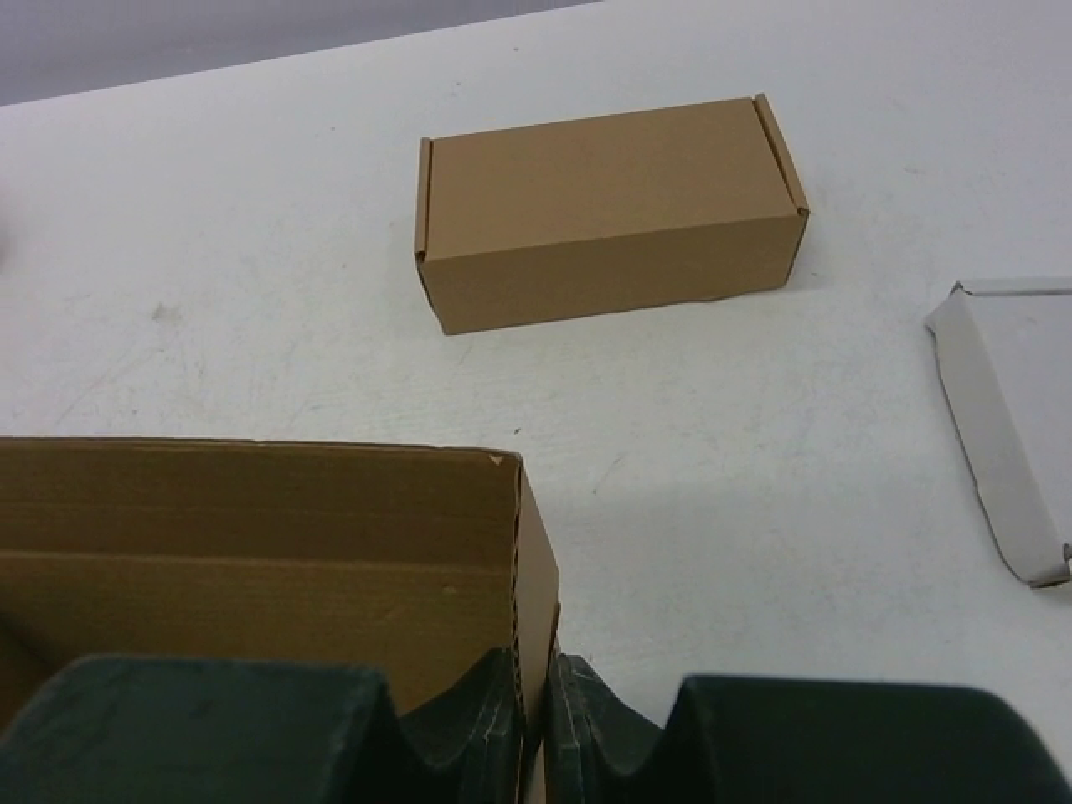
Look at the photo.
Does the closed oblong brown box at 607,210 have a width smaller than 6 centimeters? no
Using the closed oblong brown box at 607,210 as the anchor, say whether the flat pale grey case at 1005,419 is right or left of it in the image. right
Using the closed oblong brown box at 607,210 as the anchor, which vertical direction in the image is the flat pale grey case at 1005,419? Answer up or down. down
